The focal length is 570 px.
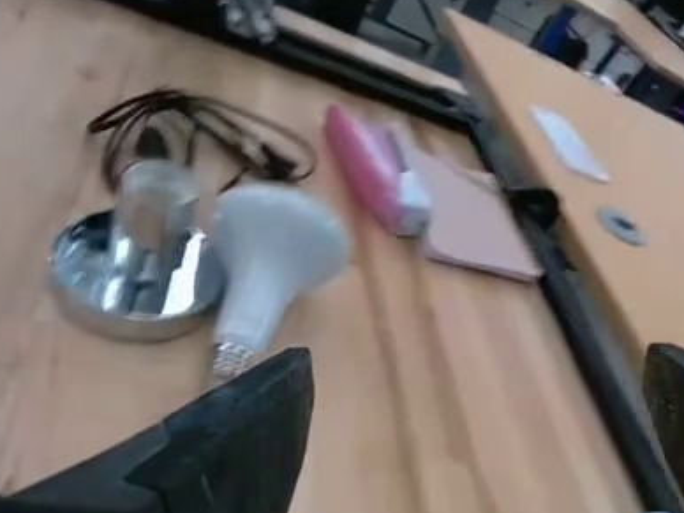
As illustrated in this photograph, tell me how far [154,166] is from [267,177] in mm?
175

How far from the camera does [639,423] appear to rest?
0.449 metres

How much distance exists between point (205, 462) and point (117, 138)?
1.483 ft

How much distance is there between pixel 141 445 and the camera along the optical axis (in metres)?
0.074

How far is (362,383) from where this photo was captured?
1.285ft

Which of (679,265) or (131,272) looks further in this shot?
(679,265)

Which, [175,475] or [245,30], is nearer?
[175,475]

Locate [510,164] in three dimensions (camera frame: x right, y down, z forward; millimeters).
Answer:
(223, -121, 743)

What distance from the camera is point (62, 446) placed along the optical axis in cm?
29.3

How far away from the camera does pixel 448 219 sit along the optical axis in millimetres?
567

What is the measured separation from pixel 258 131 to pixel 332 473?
35.1 cm

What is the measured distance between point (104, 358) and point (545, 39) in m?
3.103

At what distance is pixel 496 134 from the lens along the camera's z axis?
80.7cm

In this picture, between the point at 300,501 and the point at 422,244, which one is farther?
the point at 422,244

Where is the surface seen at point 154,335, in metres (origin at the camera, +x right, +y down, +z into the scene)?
(-0.108, 0.047, 0.354)

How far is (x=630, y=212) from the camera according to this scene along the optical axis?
2.496ft

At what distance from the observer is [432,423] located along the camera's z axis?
15.26 inches
